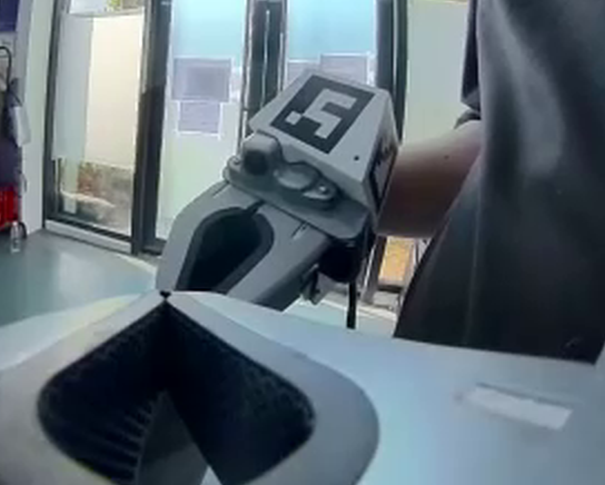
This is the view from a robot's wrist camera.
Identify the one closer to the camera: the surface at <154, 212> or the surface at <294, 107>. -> surface at <294, 107>
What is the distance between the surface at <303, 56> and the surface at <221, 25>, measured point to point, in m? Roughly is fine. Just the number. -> 0.5
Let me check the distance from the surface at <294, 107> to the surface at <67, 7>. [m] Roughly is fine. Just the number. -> 2.6
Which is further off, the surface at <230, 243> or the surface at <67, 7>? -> surface at <67, 7>
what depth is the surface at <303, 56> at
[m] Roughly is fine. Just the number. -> 1.8
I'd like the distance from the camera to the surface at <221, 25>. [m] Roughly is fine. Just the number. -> 1.7
